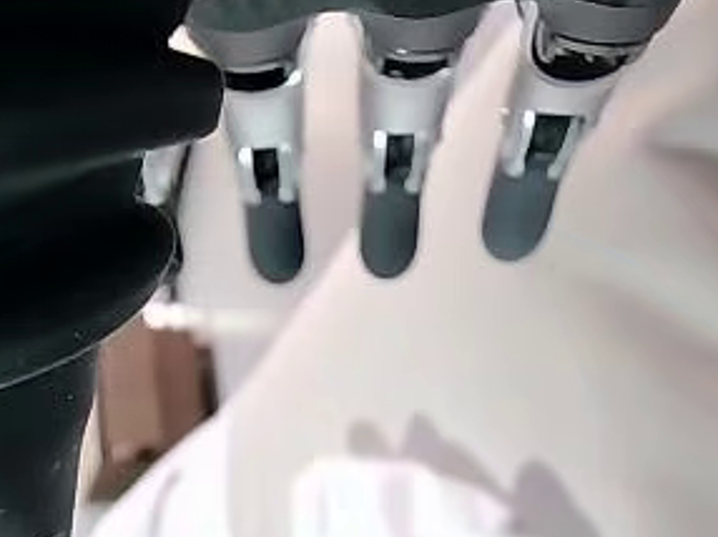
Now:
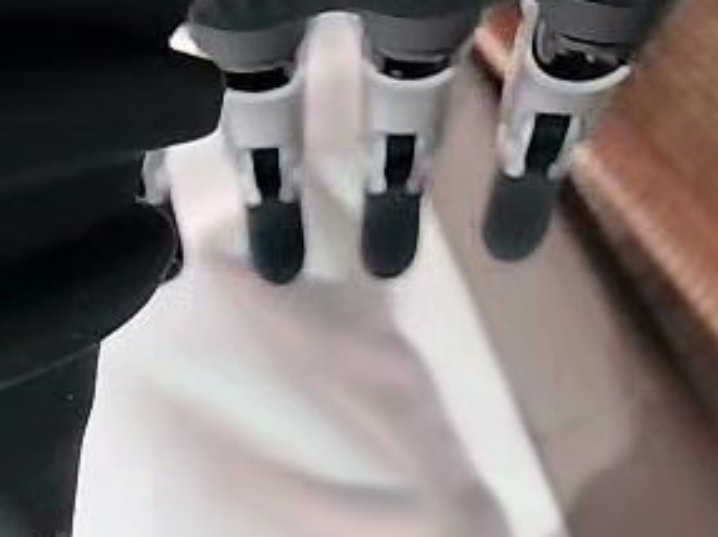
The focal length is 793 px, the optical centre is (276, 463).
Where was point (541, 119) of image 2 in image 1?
on the gripper
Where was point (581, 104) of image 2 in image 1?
on the gripper
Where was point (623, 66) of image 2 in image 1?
on the gripper
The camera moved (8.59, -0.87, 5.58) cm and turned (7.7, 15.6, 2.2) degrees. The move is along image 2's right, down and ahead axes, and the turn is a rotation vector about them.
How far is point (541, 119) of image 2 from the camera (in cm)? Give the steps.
Same point in image 1: it moves with the camera, so can't triangulate
Depth ~ 14.5 cm
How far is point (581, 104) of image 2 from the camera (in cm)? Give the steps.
Same point in image 1: it moves with the camera, so can't triangulate
Depth ~ 13.8 cm
